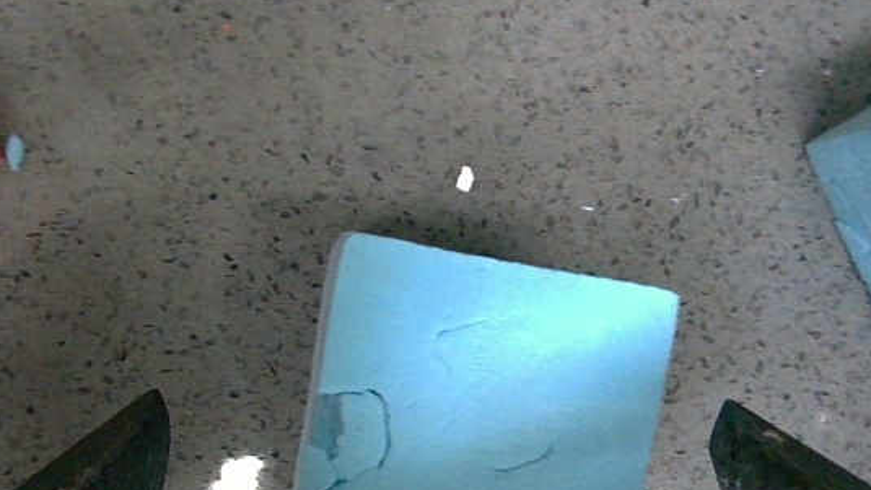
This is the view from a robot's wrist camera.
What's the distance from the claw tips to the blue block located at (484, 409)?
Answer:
0.8 centimeters.
